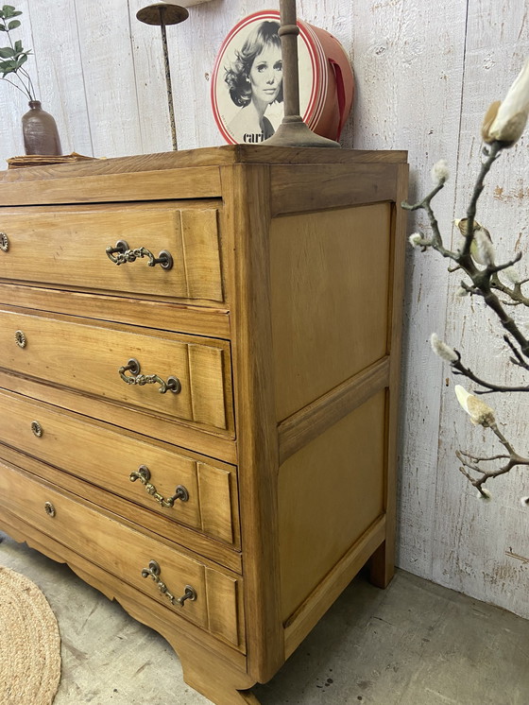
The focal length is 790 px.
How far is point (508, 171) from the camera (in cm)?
150.5
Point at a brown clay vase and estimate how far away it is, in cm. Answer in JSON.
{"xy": [40, 131], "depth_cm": 191.3}
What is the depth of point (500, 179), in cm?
151.5
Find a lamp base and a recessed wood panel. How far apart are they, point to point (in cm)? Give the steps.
Lamp base: pixel (298, 135), depth ≈ 141.3 cm
Recessed wood panel: pixel (329, 498), depth ≈ 152.5 cm
Offset across the image ≈ 67.1 cm
Depth offset = 152.5 - 141.3 = 11.2 cm
Distance = √(offset across the image² + depth offset²) = √(67.1² + 11.2²) = 68.0 cm
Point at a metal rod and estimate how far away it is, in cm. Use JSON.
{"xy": [168, 79], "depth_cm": 168.0}
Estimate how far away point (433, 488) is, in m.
1.765
